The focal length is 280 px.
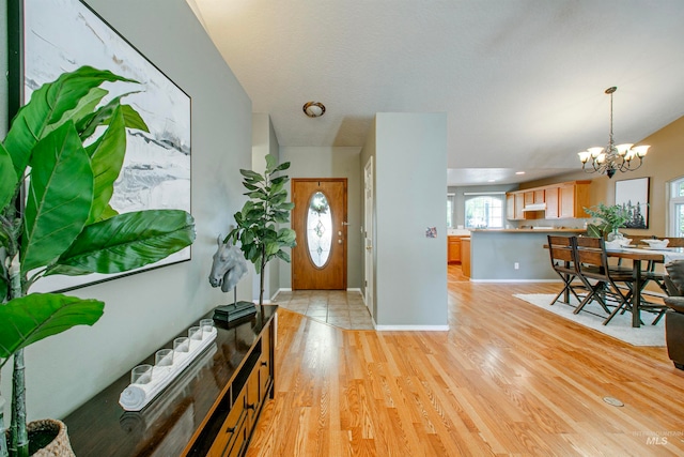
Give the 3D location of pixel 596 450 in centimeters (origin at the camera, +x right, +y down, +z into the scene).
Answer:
(133, 115, 146)

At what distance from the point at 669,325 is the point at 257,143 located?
4.53m

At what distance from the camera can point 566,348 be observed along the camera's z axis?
2.63m

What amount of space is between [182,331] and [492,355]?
247 cm

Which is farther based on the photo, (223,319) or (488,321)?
(488,321)

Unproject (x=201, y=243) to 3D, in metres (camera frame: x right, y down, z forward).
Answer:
(-0.88, 0.09, 1.77)

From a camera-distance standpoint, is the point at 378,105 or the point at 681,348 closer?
the point at 681,348

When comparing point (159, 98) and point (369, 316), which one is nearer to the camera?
point (159, 98)

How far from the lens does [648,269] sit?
12.4 ft

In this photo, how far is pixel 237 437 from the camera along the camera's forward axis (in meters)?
1.22

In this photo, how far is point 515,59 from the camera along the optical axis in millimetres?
3049

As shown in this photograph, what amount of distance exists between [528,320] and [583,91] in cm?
298

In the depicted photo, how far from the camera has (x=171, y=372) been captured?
1.03 meters

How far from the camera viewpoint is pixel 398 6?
2428 mm

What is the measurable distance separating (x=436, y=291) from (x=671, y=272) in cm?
185

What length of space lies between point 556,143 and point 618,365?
373 centimetres

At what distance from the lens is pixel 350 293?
4.69m

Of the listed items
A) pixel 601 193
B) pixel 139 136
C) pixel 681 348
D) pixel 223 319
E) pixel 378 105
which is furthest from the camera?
pixel 601 193

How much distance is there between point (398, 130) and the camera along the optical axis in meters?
3.07

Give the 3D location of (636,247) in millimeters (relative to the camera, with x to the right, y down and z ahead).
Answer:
(3837, 251, 3664)

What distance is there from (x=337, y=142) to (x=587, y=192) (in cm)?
541

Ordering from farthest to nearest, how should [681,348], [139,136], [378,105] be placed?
[378,105], [681,348], [139,136]

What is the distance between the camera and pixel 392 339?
9.39 feet
